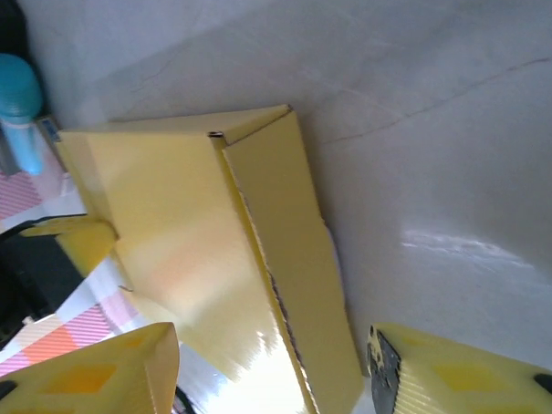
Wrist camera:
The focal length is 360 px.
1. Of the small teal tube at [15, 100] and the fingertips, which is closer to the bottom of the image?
the fingertips
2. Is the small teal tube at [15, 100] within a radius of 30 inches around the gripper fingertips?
yes
